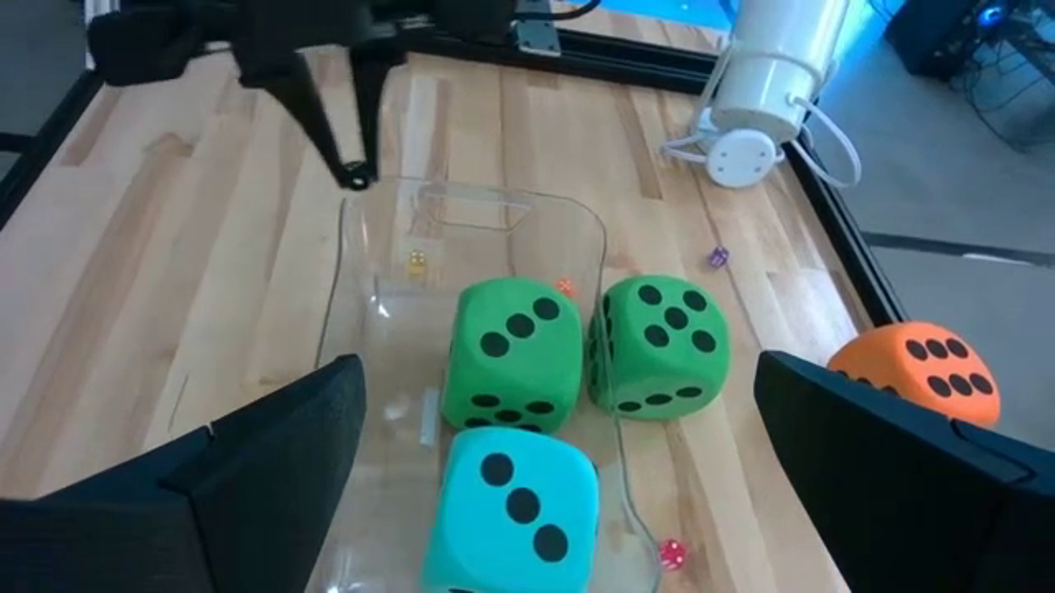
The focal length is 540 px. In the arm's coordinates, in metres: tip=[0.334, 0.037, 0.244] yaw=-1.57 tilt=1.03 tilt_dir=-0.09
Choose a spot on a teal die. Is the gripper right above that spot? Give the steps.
Teal die: at (518, 513)
Spot straight below the gripper: (492, 569)
Gap right in the image ≈ 0.011 m
Gap up in the image ≈ 0.025 m
Image right, in the arm's axes = (cos(yaw), sin(yaw)) = (cos(-1.57), sin(-1.57)) = (0.001, -1.000)
Image up, in the arm's axes = (-sin(yaw), cos(yaw)) = (1.000, 0.001)
Move = gap right × image right + gap up × image up = 0.011 × (0.001, -1.000) + 0.025 × (1.000, 0.001) = (0.025, -0.011) m
Goal = tip + move = (0.334, 0.037) + (0.025, -0.011) = (0.359, 0.026) m
Length of the move = √(0.025² + (-0.011)²) = 0.027 m
Lined up (within 0.02 m)? 0.027 ≥ 0.02, so no
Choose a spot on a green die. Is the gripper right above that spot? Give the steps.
Green die: at (515, 373)
Spot straight below the gripper: (492, 569)
Gap right in the image ≈ 0.009 m
Gap up in the image ≈ 0.101 m
Image right, in the arm's axes = (cos(yaw), sin(yaw)) = (cos(-1.57), sin(-1.57)) = (0.001, -1.000)
Image up, in the arm's axes = (-sin(yaw), cos(yaw)) = (1.000, 0.001)
Move = gap right × image right + gap up × image up = 0.009 × (0.001, -1.000) + 0.101 × (1.000, 0.001) = (0.101, -0.009) m
Goal = tip + move = (0.334, 0.037) + (0.101, -0.009) = (0.435, 0.028) m
Length of the move = √(0.101² + (-0.009)²) = 0.101 m
Lined up (within 0.02 m)? 0.101 ≥ 0.02, so no
